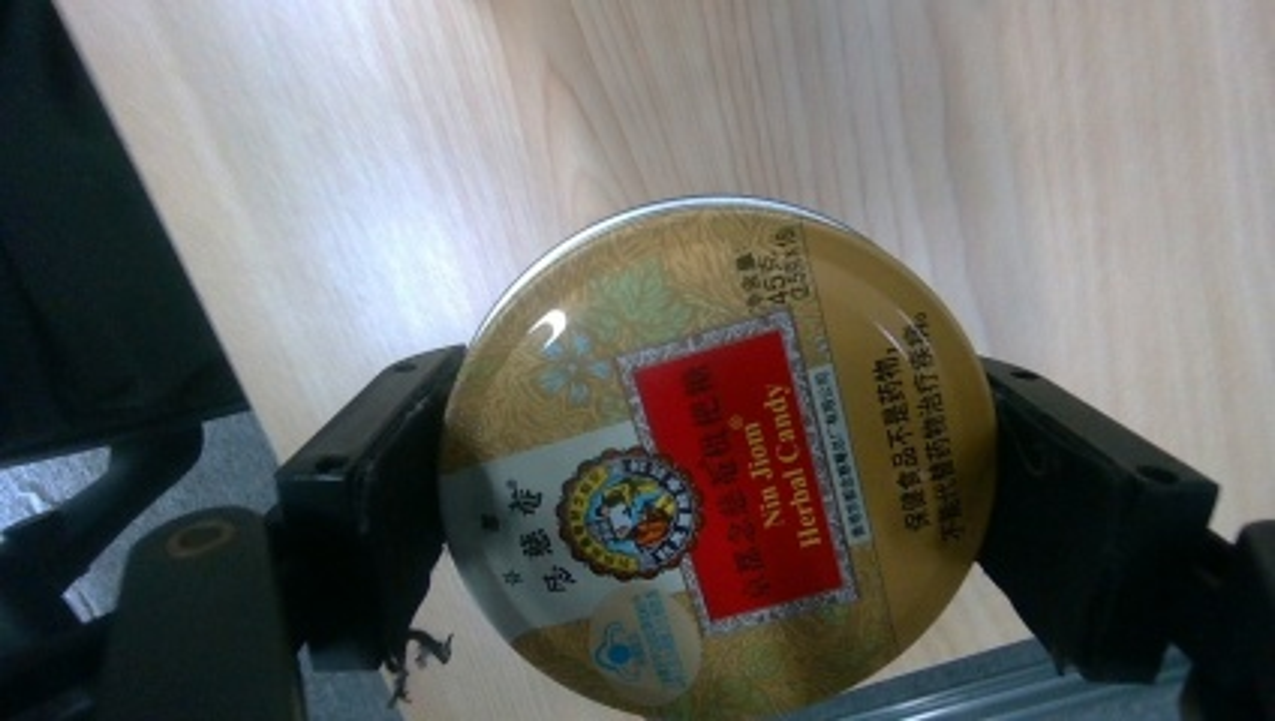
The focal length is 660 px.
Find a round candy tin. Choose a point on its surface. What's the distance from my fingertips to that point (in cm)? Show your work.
Where the fingertips would meet: at (688, 398), depth ≈ 11.2 cm
Round candy tin: at (720, 443), depth ≈ 7.9 cm
Forward = object depth − fingertip depth = 7.9 − 11.2 = -3.3 cm
Right of the fingertips ≈ 0.1 cm
Down from the fingertips ≈ 0.3 cm
Total distance = √(forward² + right² + down²) = √((-3.3)² + 0.1² + 0.3²) = 3.3 cm
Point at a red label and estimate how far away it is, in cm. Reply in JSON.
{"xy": [720, 395], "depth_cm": 7.7}
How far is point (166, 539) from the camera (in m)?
0.065
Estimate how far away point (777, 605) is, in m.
0.083
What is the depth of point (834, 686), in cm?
8.6
